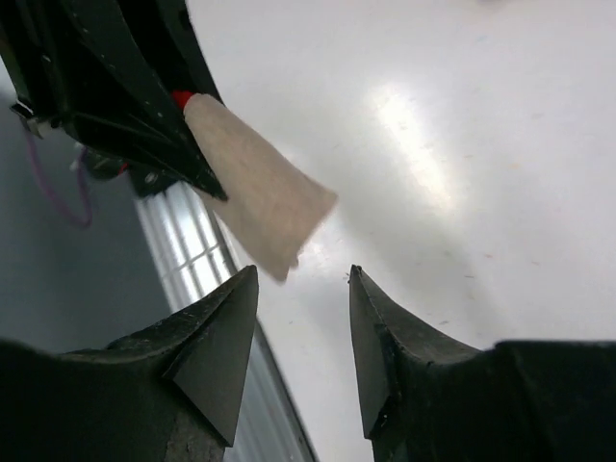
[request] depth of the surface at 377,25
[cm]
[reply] 43.7
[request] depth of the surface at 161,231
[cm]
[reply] 48.4
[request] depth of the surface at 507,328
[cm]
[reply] 35.8
